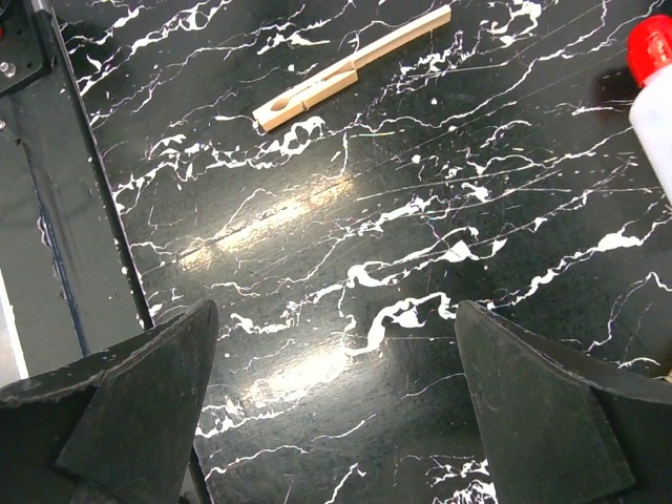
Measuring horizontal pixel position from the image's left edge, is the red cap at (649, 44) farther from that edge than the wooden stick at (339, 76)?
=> yes
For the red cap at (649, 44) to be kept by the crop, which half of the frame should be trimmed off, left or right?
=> left
